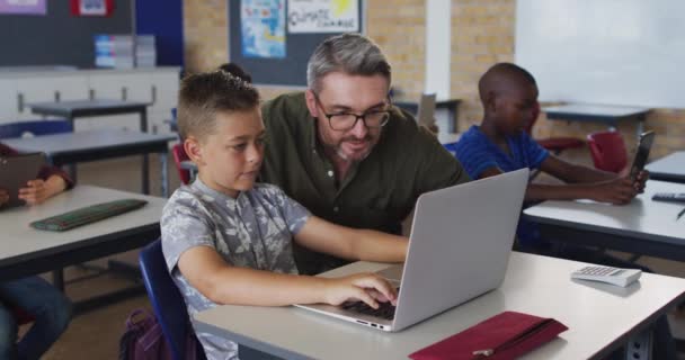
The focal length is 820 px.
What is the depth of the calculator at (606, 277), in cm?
165.9
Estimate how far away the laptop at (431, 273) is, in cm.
136.1
